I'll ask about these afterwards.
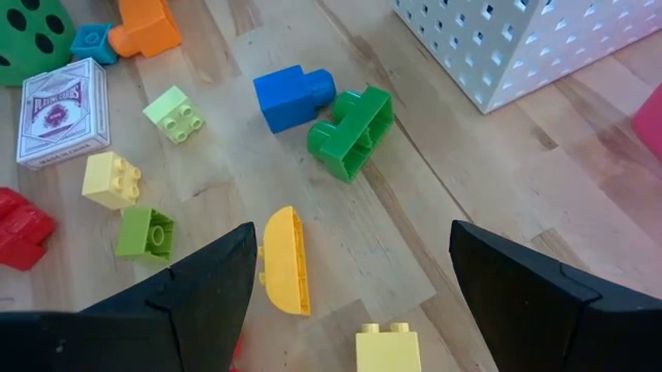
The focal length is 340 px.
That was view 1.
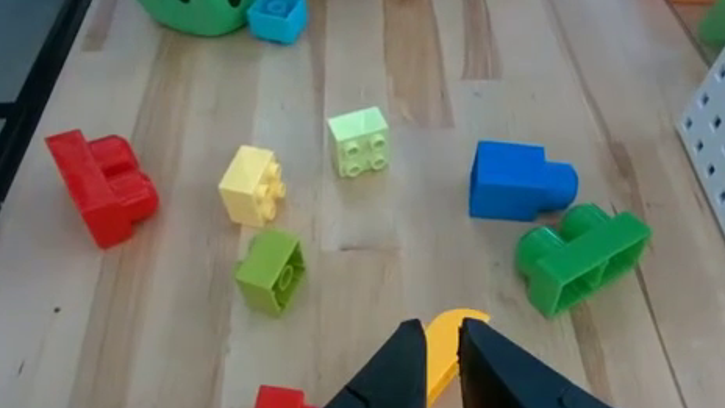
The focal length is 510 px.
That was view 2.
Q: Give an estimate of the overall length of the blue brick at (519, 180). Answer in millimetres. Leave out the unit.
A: 61
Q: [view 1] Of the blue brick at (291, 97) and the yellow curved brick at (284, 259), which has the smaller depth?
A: yellow curved brick
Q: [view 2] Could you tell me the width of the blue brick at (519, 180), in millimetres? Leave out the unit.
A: 43
